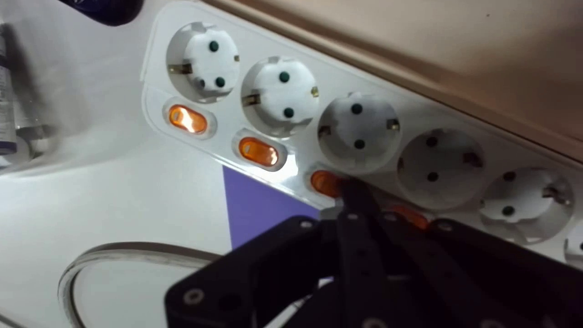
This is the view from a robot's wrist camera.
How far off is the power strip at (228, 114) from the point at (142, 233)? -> 136 millimeters
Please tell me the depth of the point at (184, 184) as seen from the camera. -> 234 millimeters
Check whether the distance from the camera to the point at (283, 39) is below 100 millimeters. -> No
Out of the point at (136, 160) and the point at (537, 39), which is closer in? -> The point at (537, 39)
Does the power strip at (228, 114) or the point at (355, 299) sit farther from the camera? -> The power strip at (228, 114)
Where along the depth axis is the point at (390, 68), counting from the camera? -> 172 millimeters
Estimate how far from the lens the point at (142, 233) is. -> 252 millimeters
